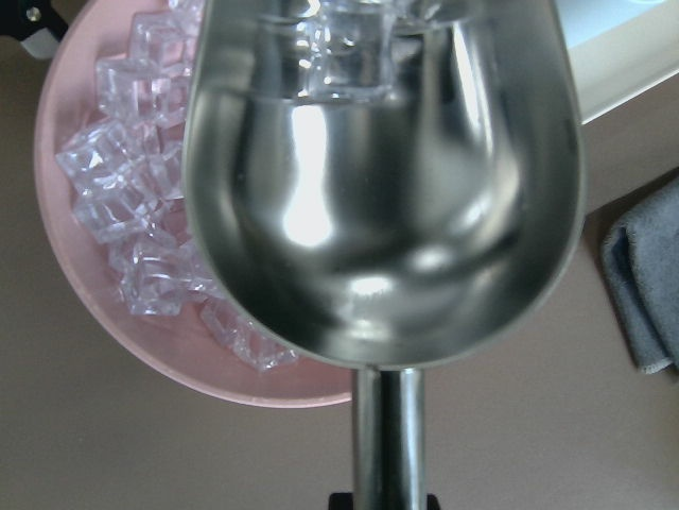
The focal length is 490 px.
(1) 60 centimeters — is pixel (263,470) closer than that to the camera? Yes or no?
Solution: yes
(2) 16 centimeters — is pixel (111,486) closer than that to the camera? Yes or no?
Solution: no
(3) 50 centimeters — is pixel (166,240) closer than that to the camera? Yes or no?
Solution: yes
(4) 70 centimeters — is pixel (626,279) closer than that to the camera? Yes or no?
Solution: yes
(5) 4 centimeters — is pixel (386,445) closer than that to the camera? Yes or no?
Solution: no
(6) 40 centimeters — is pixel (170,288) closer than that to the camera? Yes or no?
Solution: yes
